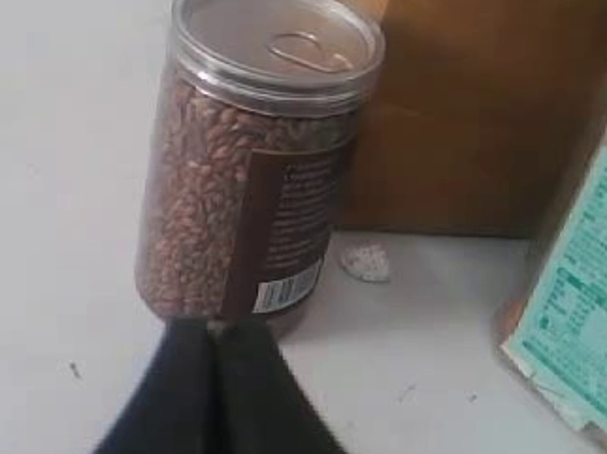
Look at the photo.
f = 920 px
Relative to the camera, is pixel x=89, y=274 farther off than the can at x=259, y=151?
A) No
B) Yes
B
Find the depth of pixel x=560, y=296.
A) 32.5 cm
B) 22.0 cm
A
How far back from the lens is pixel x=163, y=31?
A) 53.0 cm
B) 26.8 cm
A
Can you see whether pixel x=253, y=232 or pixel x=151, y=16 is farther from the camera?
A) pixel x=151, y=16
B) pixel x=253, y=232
A
